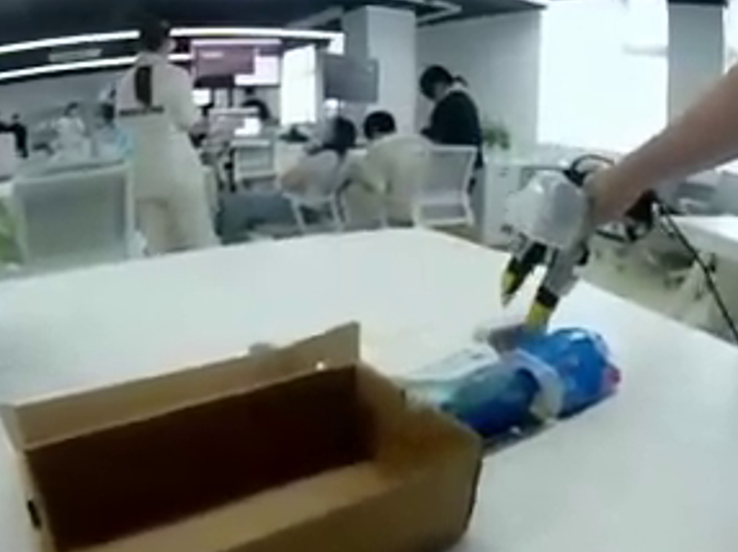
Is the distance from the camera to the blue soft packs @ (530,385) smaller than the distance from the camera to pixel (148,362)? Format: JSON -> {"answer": true}
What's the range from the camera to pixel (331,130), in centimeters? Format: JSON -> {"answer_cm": 339.1}
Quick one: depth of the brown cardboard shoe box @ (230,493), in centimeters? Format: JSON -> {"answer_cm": 40.9}
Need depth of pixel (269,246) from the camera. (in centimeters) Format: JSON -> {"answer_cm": 123.6}
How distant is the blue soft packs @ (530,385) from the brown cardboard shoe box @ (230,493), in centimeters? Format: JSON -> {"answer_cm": 31.6}
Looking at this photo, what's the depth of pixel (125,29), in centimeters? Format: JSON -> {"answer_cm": 574.4}
